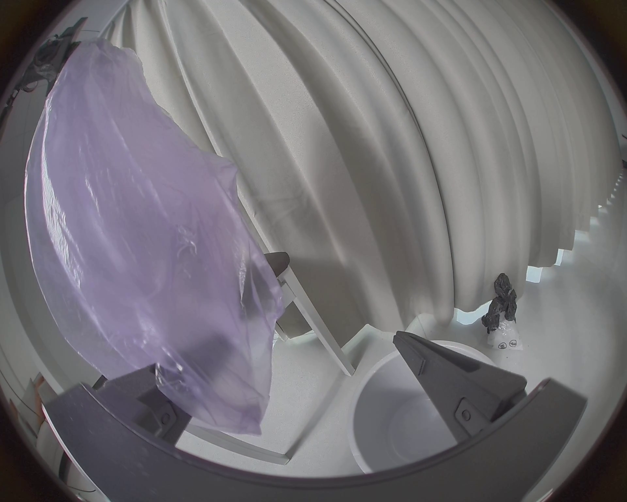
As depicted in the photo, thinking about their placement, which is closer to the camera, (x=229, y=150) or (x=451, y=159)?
(x=451, y=159)

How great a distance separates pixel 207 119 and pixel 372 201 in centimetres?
43.6

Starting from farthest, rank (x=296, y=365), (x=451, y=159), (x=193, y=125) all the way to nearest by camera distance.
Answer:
(x=296, y=365)
(x=193, y=125)
(x=451, y=159)

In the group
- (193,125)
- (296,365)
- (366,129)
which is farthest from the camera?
(296,365)

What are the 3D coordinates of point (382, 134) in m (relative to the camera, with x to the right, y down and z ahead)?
(0.150, -0.254, 0.307)

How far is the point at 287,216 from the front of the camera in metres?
0.411

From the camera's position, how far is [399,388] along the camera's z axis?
0.262m

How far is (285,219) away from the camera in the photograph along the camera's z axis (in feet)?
1.342

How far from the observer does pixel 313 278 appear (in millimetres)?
462

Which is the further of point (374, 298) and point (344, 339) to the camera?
point (344, 339)

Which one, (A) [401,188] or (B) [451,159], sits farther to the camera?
(A) [401,188]

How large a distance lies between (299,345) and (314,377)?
0.186 meters

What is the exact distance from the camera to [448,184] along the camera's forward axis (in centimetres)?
29.4

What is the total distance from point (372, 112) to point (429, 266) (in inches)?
15.41

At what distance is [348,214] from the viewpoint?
1.250 feet

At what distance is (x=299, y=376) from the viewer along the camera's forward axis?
53.1 centimetres

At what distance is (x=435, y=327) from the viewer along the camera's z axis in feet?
1.470

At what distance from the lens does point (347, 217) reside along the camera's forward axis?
0.389 metres

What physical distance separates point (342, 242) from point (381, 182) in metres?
0.181

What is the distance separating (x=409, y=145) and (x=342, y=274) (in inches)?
14.79

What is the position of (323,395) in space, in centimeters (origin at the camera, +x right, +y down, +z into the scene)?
(3.2, 44.9, 42.7)

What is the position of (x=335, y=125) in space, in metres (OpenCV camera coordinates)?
(0.045, -0.257, 0.293)

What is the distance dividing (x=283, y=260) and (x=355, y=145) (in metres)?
0.290
